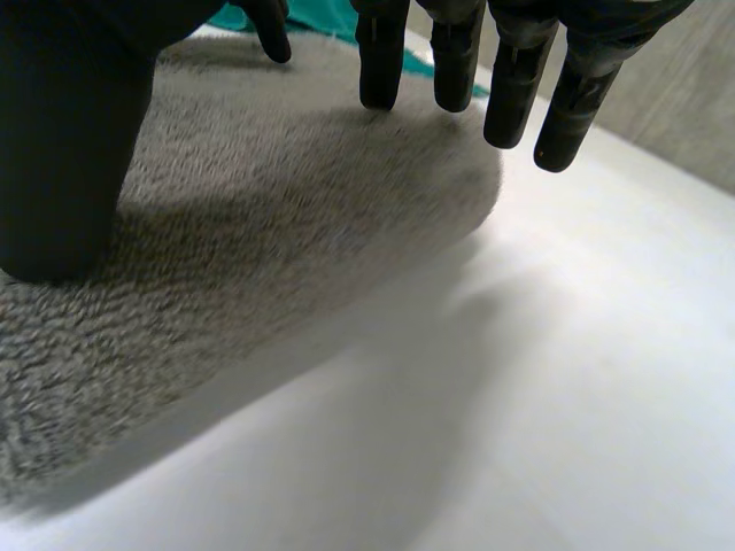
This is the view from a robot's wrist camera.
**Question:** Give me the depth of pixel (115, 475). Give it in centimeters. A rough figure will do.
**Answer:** About 11 centimeters

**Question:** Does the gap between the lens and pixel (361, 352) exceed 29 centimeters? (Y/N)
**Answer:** N

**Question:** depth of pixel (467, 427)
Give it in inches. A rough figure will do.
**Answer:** About 6 inches

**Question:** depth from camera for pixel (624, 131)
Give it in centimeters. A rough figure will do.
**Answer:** About 58 centimeters

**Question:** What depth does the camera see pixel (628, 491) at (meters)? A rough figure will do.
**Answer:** About 0.15 meters

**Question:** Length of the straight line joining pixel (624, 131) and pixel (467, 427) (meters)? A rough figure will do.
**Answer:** About 0.57 meters

